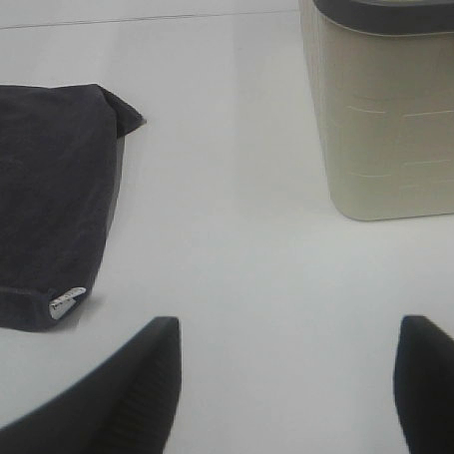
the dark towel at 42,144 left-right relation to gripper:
Left
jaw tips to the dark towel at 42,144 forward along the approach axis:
0.361 m
